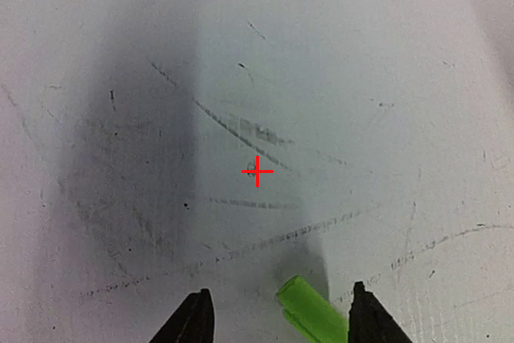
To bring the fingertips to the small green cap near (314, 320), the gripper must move 0.4 in to the right, 0.7 in down and 0.2 in forward.
